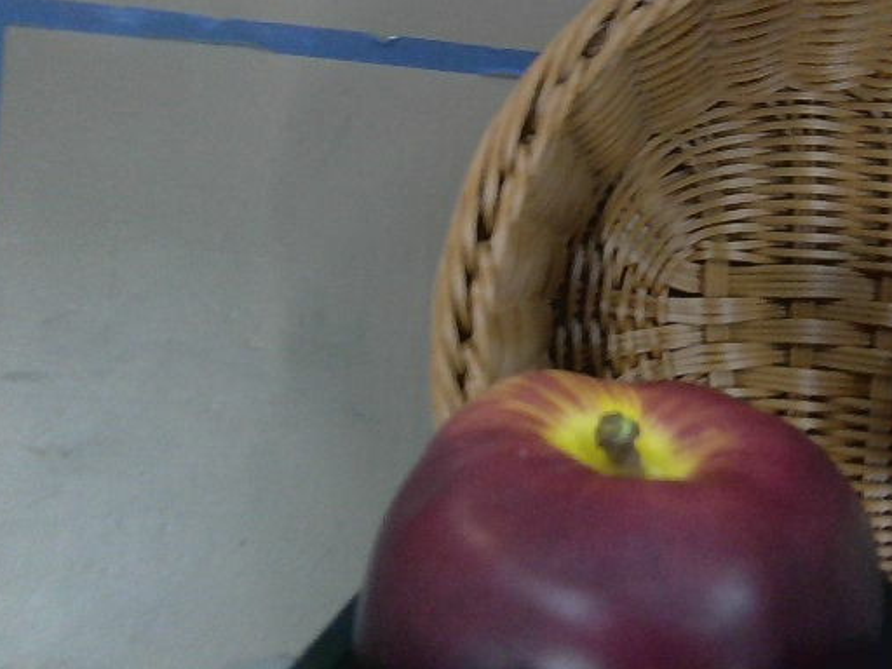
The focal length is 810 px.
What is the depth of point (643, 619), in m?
0.103
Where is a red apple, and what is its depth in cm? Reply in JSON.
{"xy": [591, 535], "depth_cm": 11.1}
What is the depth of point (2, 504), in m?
0.268
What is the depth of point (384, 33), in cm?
27.3
